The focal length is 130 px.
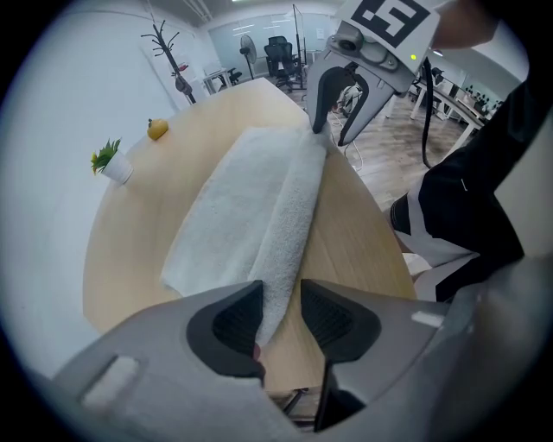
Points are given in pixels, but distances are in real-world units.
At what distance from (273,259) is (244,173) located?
124 mm

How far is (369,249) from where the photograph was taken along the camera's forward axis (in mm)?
112

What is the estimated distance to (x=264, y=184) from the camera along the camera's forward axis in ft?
0.530

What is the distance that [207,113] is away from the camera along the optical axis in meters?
0.347

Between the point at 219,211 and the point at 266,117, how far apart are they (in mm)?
234

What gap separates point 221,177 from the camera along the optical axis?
0.598 feet

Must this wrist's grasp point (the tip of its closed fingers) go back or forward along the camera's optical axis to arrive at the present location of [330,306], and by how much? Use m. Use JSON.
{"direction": "back", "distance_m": 0.034}

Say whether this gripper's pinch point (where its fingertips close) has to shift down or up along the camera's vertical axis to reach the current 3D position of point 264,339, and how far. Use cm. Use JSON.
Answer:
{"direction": "down", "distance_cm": 7.5}

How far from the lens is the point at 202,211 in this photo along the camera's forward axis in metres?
0.162

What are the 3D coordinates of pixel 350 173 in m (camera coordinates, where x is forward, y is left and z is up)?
(0.151, -0.092, 0.057)

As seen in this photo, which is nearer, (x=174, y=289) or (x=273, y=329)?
(x=273, y=329)

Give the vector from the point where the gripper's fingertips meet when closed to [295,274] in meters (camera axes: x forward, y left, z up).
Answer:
(0.011, -0.008, -0.002)

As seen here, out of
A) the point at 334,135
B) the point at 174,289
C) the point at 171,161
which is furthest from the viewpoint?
the point at 334,135

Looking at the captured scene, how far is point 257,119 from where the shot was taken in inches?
9.73

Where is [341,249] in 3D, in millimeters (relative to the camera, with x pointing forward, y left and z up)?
(117, -61, -30)

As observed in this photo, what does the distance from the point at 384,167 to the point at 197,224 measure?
1.569 meters

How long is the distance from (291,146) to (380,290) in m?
0.214

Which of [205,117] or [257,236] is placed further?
[205,117]

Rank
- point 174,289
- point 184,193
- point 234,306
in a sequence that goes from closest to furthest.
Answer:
point 234,306 < point 174,289 < point 184,193

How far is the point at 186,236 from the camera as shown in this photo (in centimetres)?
15.1

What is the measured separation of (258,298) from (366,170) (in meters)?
1.399

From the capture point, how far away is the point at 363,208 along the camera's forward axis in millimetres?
130

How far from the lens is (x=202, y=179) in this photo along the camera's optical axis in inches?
7.52

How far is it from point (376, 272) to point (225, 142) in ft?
1.013

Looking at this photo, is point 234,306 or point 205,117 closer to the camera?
point 234,306

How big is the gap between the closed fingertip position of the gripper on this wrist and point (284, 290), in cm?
1.6

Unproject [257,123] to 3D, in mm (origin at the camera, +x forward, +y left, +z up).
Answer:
(238, 44, 202)
